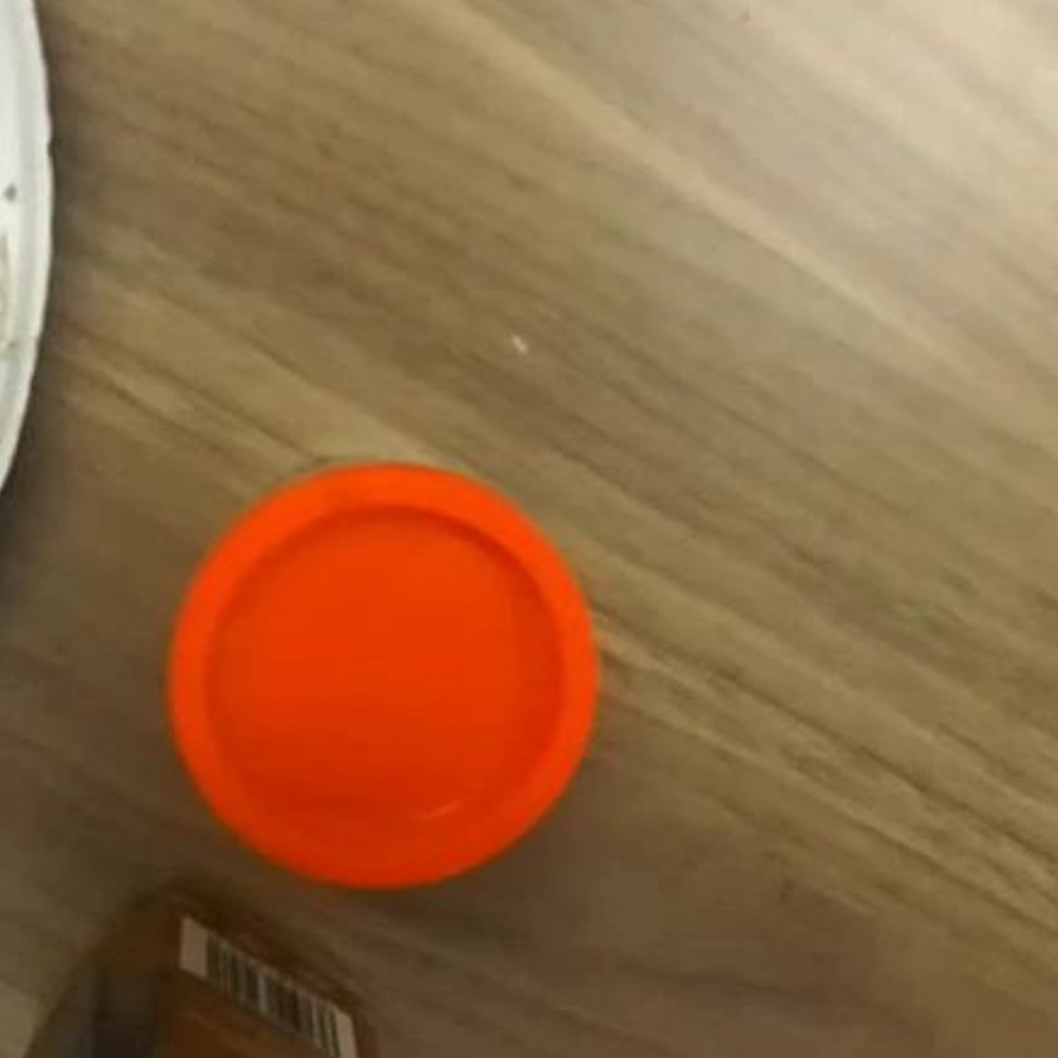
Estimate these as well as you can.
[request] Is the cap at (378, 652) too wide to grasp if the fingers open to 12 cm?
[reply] No.
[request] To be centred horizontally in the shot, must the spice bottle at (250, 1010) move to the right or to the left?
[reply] Right.
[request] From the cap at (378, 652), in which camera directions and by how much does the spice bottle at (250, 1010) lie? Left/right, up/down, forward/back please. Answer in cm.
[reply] 1.6 cm to the left, 4.6 cm down, 2.7 cm forward.
